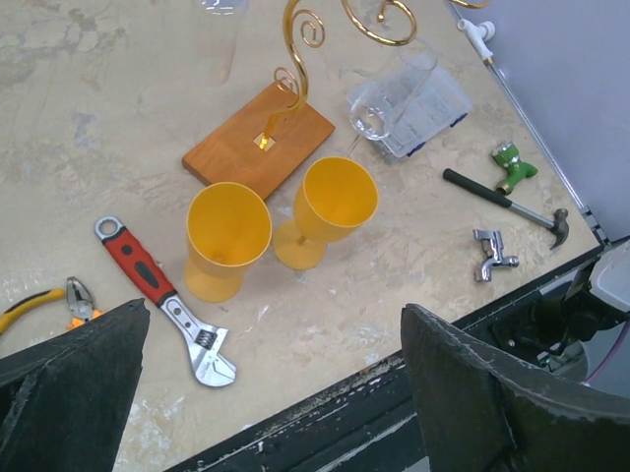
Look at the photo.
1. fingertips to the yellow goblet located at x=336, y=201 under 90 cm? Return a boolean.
true
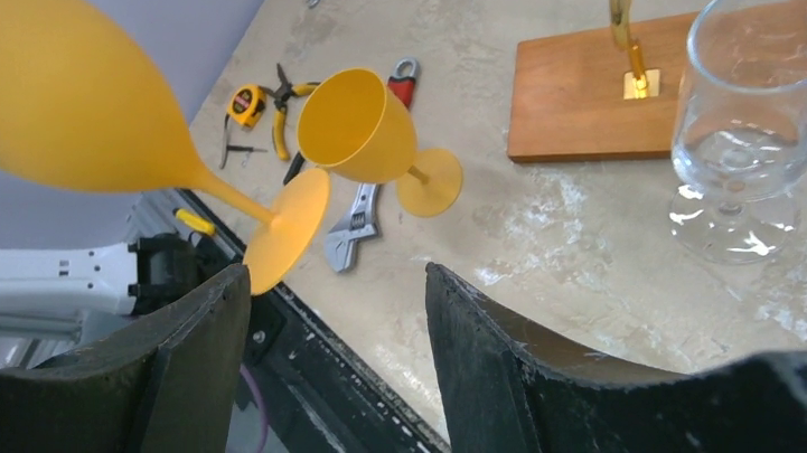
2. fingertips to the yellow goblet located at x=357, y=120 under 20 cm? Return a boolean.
false
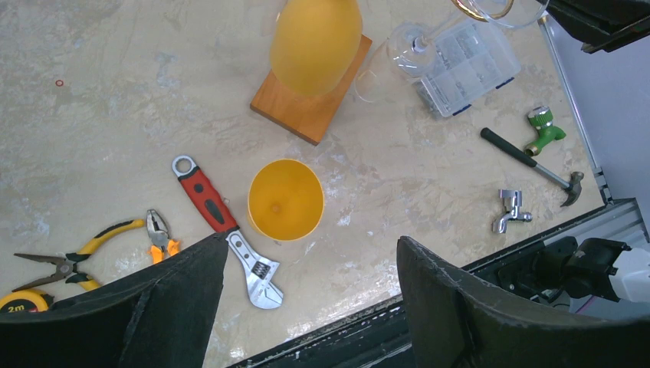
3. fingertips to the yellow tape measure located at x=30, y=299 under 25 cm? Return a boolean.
false
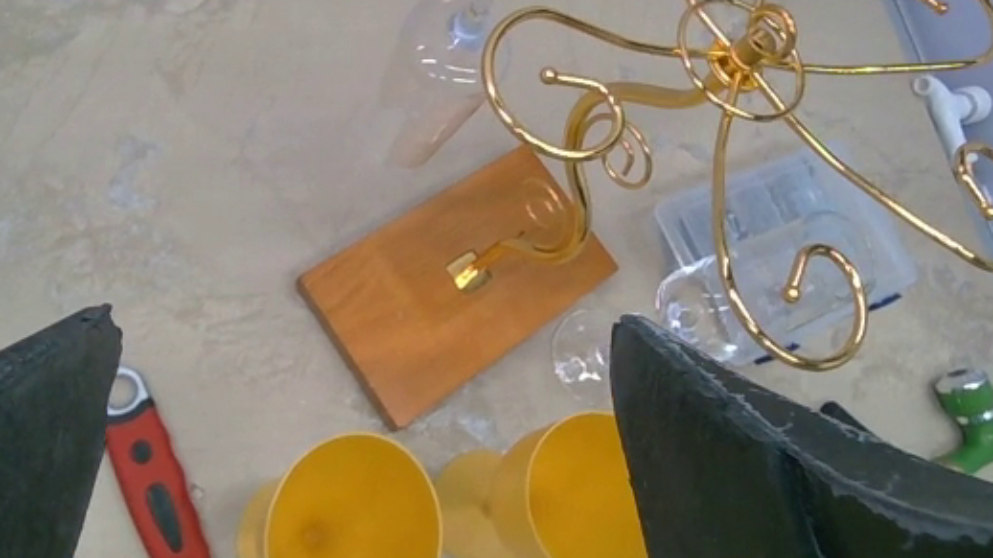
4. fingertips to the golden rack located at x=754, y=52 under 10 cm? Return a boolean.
false
